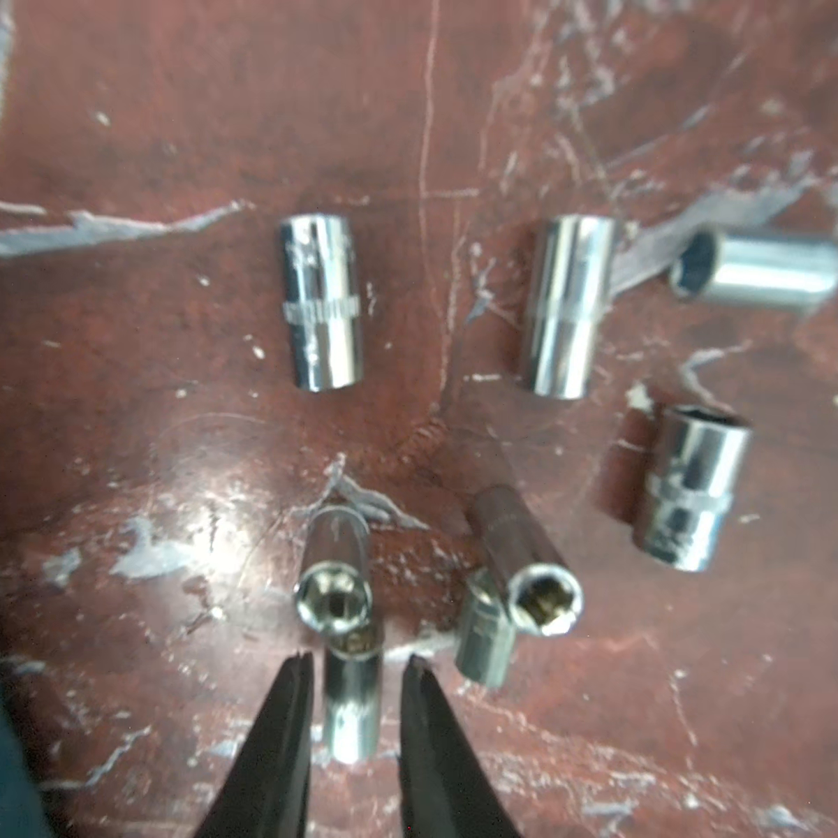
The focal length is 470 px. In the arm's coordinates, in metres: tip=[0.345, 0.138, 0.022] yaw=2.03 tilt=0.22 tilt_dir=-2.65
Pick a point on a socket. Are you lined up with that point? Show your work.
Socket: at (348, 711)
Where the gripper would land: (355, 680)
Gap right in the picture ≈ -0.002 m
Gap up in the picture ≈ -0.006 m
Picture right, in the arm's axes = (cos(yaw), sin(yaw)) = (cos(2.03), sin(2.03)) = (-0.443, 0.896)
Picture up, in the arm's axes = (-sin(yaw), cos(yaw)) = (-0.896, -0.443)
Move = gap right * picture right + gap up * picture up = -0.002 * (-0.443, 0.896) + (-0.006) * (-0.896, -0.443) = (0.006, 0.001) m
Target = tip + move = (0.345, 0.138) + (0.006, 0.001) = (0.351, 0.139) m
Length of the move = sqrt(0.006^2 + 0.001^2) = 0.006 m
Lined up (within 0.02 m)? 0.006 < 0.02, so yes
